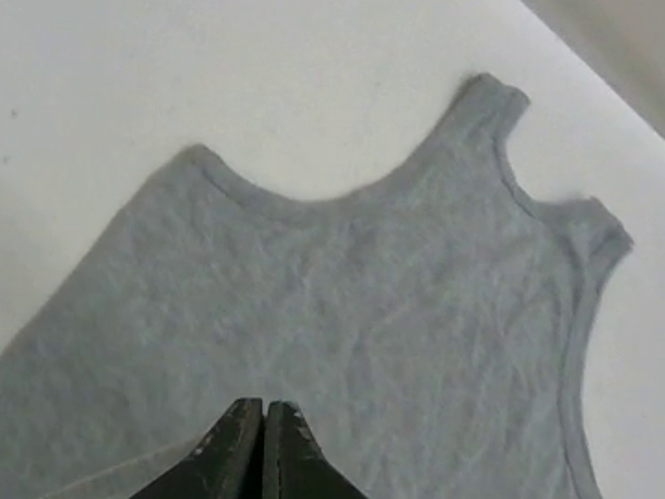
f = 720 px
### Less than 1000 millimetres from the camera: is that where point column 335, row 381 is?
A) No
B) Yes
B

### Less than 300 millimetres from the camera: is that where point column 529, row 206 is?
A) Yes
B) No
B

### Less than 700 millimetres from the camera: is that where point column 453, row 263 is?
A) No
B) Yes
B

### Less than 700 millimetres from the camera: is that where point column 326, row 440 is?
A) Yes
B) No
A

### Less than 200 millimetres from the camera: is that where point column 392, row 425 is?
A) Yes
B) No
B

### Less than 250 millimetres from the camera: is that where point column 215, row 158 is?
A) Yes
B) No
B

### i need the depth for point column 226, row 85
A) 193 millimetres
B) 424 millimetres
B

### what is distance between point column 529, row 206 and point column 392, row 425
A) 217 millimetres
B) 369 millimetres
A

